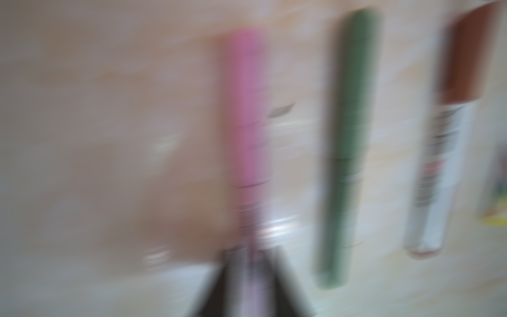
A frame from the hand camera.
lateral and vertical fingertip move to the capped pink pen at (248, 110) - 0 in right, 3 in up
